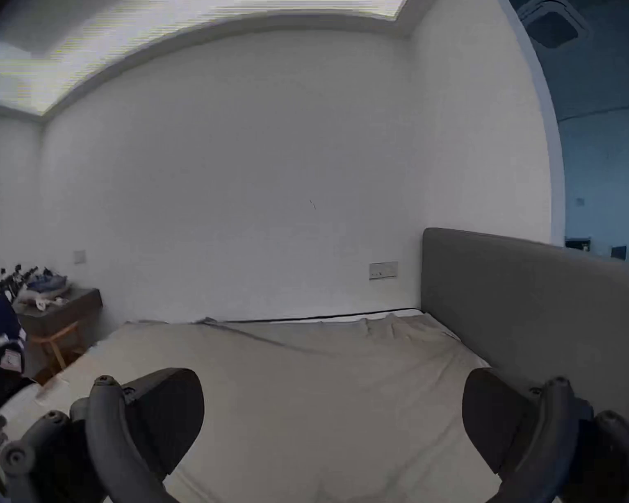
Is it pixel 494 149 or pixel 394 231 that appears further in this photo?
pixel 394 231

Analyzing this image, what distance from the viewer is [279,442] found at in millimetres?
492

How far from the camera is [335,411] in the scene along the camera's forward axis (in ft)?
1.979

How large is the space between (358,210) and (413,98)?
0.797 meters

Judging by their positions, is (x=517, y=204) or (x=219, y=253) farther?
(x=219, y=253)

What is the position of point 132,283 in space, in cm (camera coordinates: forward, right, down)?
(125.9, -122.7, 19.6)

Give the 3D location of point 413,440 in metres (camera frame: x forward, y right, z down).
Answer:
(0.448, 0.256, 0.504)

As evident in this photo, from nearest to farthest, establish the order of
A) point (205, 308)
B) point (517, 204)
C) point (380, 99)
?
point (517, 204) → point (380, 99) → point (205, 308)

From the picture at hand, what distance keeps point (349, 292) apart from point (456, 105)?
121.5 cm

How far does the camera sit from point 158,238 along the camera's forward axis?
4.027 feet

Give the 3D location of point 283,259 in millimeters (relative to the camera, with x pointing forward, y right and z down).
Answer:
(1274, -170, 44)

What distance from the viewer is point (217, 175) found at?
119.1cm

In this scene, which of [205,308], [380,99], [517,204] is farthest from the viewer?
[205,308]

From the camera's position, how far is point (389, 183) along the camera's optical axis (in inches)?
48.08

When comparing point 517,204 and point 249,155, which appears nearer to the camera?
point 517,204

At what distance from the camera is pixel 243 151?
117.6 centimetres

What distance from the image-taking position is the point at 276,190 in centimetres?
121.7

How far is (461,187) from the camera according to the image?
3.365ft

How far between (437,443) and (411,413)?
138 millimetres

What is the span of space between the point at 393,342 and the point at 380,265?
471 mm

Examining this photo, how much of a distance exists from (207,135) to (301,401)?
4.509 ft

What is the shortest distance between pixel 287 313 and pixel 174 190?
98.7 centimetres

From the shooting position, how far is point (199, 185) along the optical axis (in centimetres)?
119.5
